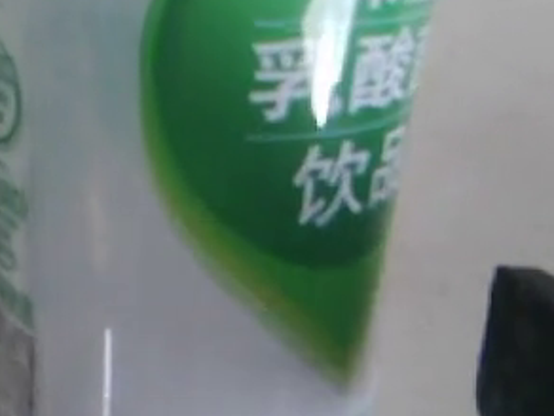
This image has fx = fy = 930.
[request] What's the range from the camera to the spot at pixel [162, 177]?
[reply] 4.2 in
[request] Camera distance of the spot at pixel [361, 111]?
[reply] 4.4 in
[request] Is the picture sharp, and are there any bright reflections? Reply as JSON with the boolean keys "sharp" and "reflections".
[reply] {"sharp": false, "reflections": true}
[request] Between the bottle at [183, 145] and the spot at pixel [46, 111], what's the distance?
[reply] 0.7 in
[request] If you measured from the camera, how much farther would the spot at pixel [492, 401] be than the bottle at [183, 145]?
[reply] 0.9 in
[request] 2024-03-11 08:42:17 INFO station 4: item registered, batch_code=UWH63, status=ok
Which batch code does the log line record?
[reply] UWH63
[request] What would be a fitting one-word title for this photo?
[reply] Drink
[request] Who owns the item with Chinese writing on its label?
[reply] Can't tell from the photo
